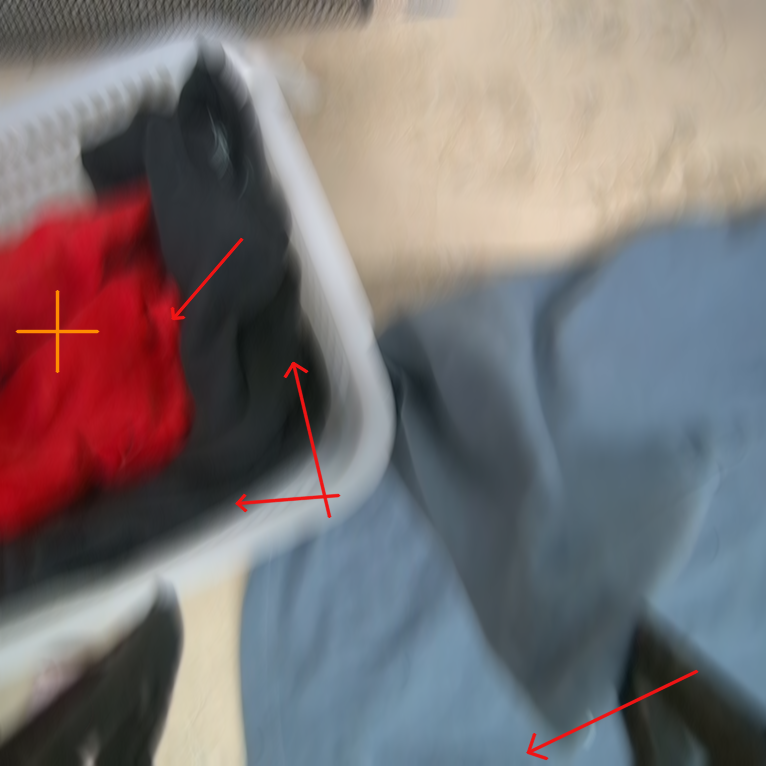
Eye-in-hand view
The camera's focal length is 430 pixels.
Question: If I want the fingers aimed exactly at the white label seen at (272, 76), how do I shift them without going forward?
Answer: Left 60 mm and up 117 mm.

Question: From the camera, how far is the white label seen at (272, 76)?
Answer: 229 mm.

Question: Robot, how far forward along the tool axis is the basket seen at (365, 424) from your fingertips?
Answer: 92 mm.

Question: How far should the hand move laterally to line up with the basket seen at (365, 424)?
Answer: Left 9 mm.

